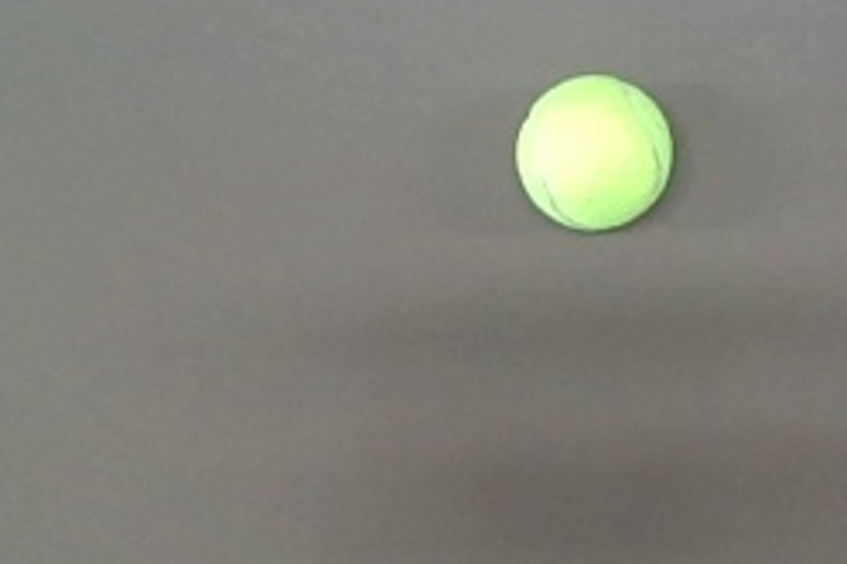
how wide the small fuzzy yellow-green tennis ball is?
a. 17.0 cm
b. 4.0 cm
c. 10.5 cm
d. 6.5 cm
d. 6.5 cm
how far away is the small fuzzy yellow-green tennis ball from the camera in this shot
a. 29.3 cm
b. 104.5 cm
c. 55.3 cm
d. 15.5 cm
c. 55.3 cm
